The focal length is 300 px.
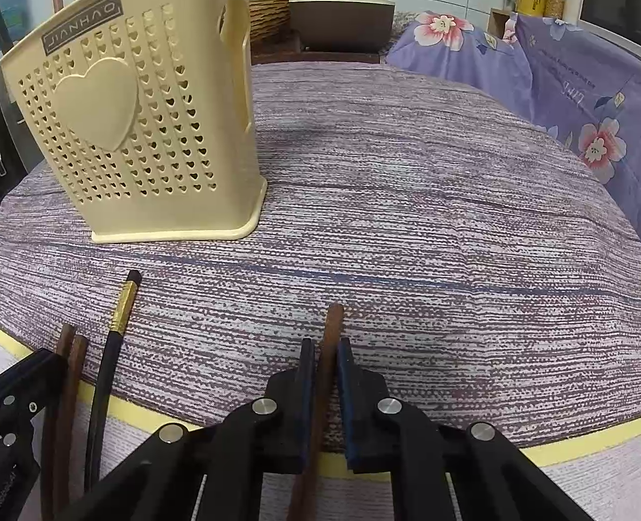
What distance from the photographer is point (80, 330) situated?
0.436 feet

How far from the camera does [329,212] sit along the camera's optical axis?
18.6 cm

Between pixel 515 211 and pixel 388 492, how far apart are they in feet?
0.645

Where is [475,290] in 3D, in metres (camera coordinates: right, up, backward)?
(0.082, -0.015, -0.146)

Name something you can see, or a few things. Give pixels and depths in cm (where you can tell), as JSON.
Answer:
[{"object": "purple striped tablecloth", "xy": [422, 228], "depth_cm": 17.6}, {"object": "floral purple cloth", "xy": [594, 116]}]

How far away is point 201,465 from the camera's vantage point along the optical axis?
0.061 meters

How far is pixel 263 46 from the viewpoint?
603mm

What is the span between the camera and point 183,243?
17.3cm

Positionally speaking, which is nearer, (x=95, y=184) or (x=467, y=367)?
(x=467, y=367)

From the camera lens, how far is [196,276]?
0.514ft

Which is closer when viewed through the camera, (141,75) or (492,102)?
(141,75)

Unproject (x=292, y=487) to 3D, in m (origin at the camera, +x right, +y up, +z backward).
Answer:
(-0.011, -0.085, -0.091)

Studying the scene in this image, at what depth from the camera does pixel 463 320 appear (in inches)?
5.31

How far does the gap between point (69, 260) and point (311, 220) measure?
18.2 cm

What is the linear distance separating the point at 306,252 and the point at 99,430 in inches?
5.68

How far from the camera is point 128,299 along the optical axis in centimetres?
14.1

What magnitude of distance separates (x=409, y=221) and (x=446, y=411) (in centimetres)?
11.3

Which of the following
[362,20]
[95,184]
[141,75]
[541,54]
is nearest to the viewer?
[141,75]
